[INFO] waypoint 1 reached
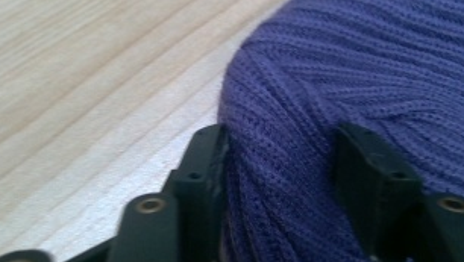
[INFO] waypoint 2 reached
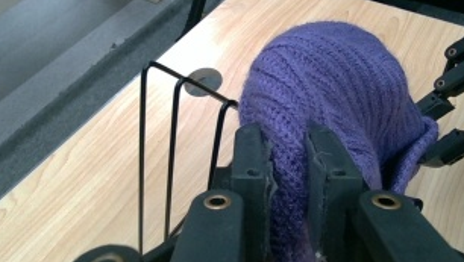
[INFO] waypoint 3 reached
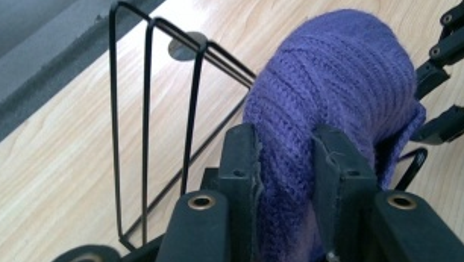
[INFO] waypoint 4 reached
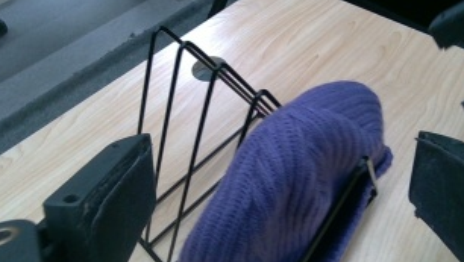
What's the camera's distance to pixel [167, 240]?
31 cm
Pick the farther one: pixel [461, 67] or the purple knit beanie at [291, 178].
pixel [461, 67]
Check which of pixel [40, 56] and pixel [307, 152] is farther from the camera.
pixel [40, 56]
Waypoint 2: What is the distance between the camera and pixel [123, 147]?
38 cm
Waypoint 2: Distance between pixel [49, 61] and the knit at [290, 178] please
157 cm
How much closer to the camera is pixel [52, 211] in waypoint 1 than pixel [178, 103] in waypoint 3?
24 cm
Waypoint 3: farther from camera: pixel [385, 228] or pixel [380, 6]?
pixel [380, 6]
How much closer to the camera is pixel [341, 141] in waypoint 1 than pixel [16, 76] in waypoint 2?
130 cm
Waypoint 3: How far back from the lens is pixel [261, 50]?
38 cm
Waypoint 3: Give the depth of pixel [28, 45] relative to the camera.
132 cm
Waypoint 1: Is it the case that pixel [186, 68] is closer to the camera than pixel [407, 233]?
no
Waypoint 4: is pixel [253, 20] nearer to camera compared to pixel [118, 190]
no
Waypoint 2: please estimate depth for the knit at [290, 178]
9 cm
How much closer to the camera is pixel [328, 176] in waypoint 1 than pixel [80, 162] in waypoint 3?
23 cm
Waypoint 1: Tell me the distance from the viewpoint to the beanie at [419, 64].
11 cm
